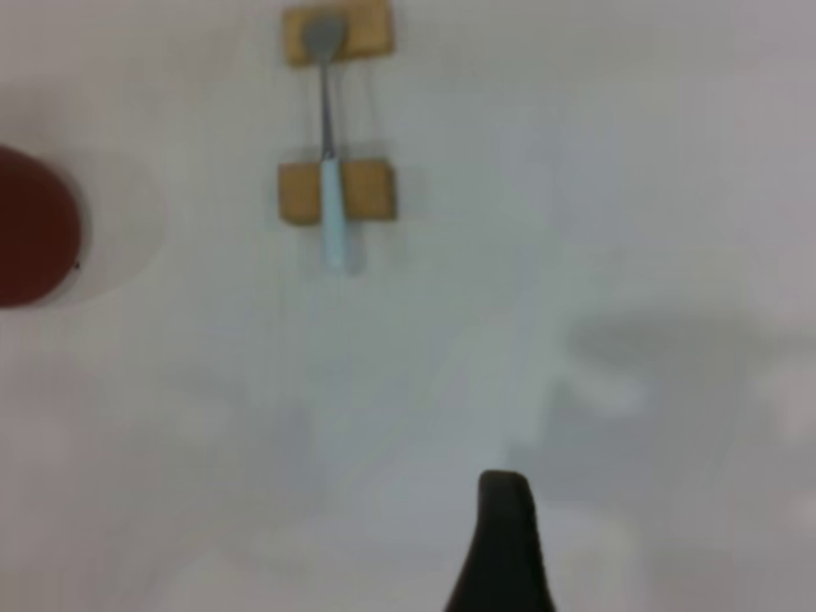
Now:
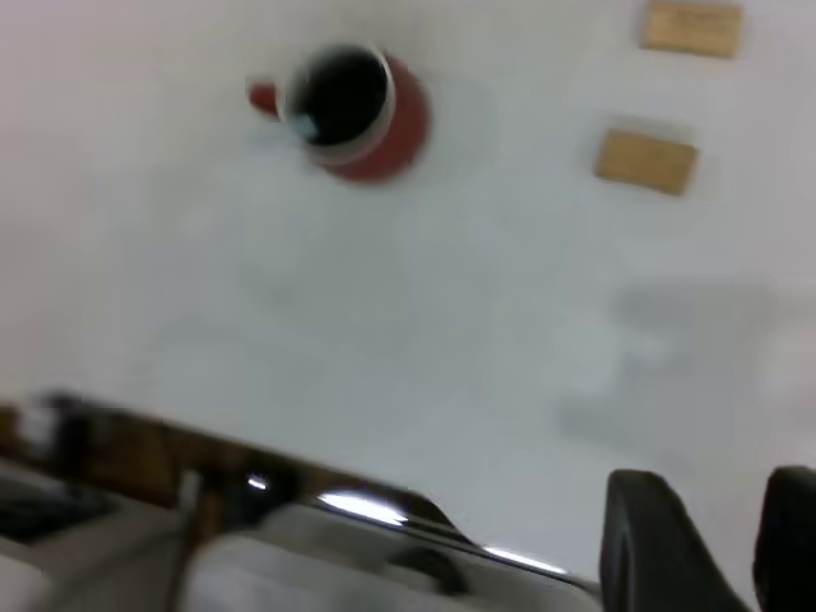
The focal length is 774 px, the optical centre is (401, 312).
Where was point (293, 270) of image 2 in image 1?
out of view
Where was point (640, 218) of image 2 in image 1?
[350, 258]
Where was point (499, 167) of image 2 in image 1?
[175, 246]
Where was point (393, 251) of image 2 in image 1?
[78, 383]
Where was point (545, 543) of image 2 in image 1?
out of view
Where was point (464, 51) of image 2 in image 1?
[99, 125]
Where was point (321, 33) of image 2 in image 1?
out of view
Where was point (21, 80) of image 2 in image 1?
out of view
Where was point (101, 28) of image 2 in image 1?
out of view
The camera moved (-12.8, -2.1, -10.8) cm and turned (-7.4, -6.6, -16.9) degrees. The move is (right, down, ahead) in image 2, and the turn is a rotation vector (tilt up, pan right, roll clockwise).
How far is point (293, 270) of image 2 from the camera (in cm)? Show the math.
Match in image 1: out of view, so can't triangulate
Depth by eye: about 61.3 cm
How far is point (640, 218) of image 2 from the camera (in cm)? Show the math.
Match in image 1: (350, 258)
Lens distortion: small
With the camera's turn undone = (350, 258) rotated by (7.4, 6.6, 16.9) degrees = (471, 158)
Shift in x = 471 - 640 = -169 px
Pixels from centre = 471 - 401 = 70 px
Depth = (focal length * move right - pixels from centre * move ahead) / shift = (774 * (-12.8) - 70 * (-10.8)) / (-169) = (-9907.2 - (-756)) / (-169) = -9151.2 / (-169) = 54.1 cm
